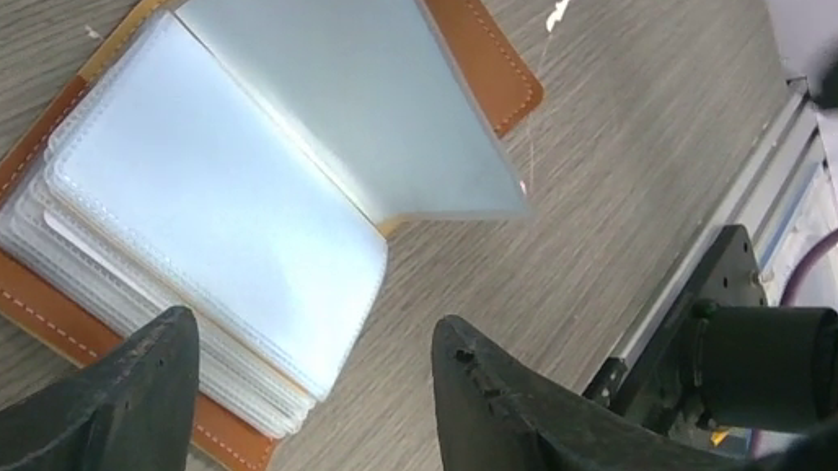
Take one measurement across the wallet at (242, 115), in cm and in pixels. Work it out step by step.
Real size ≈ 9.6 cm
Edges: (134, 9), (385, 255)
Size in the image = sqrt((385 - 134)^2 + (255 - 9)^2) = 351 px
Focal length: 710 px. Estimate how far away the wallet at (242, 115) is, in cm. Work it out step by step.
Depth = focal length * real size / size in the image = 710 * 9.6 / 351 = 19.4 cm
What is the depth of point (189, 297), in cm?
16.7
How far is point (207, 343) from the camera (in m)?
0.172
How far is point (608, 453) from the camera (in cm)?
7.2
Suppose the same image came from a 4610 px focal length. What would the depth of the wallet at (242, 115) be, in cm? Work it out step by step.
Depth = focal length * real size / size in the image = 4610 * 9.6 / 351 = 126.1 cm
